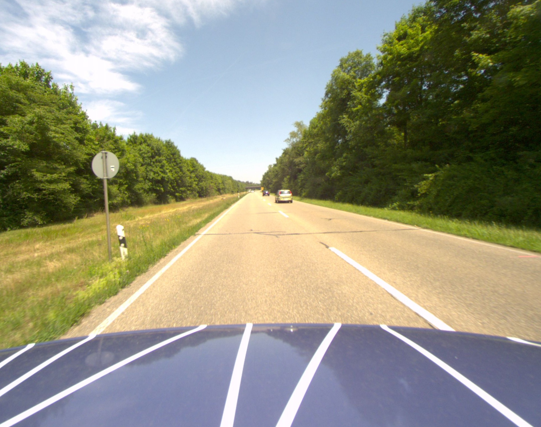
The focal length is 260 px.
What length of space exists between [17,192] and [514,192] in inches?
1058

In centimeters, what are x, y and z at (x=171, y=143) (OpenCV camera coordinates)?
(-2302, -1615, 5729)

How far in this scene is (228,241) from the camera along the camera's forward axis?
28.1ft

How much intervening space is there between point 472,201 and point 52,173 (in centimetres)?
2592

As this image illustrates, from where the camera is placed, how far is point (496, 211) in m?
11.3

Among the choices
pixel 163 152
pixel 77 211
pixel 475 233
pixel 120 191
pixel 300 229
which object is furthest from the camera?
pixel 163 152

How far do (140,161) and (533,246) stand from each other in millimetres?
45490

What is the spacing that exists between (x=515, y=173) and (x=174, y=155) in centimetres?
5682

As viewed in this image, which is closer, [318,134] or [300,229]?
[300,229]

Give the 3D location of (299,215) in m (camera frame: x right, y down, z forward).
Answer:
(1.68, 0.12, 16.15)

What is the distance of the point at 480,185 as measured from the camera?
12.5m

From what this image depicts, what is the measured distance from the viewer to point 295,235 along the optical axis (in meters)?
9.43

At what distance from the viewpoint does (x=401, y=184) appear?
62.6 ft

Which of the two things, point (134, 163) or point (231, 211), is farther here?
point (134, 163)

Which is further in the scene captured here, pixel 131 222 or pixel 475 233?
pixel 131 222

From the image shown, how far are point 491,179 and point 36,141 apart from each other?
94.9 feet

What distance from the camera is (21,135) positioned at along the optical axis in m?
16.3

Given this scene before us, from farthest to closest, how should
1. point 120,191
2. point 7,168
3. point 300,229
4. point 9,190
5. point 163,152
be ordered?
point 163,152 > point 120,191 > point 9,190 > point 7,168 > point 300,229

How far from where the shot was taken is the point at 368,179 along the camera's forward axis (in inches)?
923

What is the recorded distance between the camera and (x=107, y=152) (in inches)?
1101

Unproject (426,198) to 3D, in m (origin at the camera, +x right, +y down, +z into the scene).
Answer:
(9.06, -0.96, 16.21)

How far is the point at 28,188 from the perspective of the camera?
16.5m

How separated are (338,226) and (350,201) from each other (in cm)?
1414
